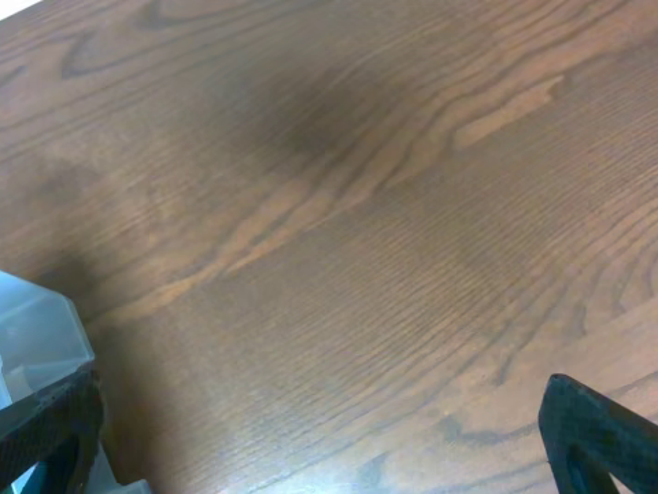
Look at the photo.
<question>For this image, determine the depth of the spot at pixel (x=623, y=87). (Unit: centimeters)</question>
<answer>39.5</answer>
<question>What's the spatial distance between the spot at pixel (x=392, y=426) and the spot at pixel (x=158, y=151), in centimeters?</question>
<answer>31.0</answer>
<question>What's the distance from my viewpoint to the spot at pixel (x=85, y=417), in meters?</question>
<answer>0.088</answer>
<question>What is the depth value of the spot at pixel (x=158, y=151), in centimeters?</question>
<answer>40.3</answer>
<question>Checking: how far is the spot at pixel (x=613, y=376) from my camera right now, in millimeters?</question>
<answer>341</answer>
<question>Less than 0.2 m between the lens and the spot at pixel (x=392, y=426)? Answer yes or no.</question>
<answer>no</answer>
